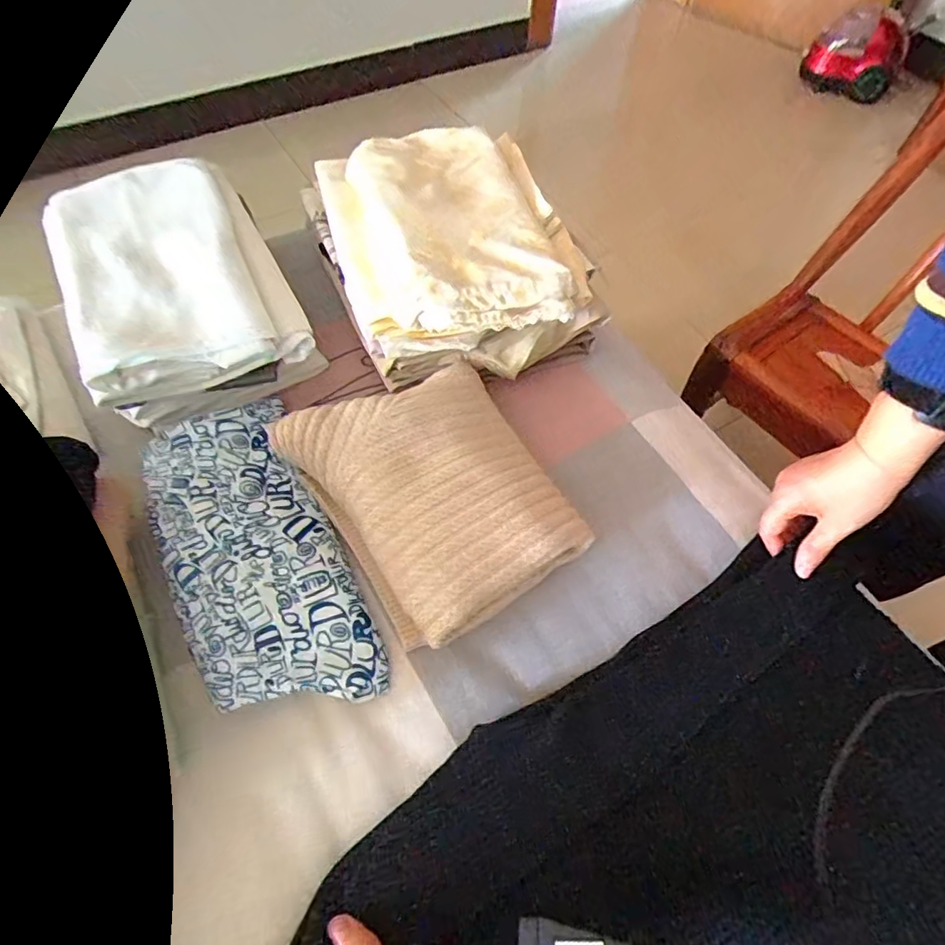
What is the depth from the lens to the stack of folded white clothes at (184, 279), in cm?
53.9
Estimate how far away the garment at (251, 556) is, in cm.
46.0
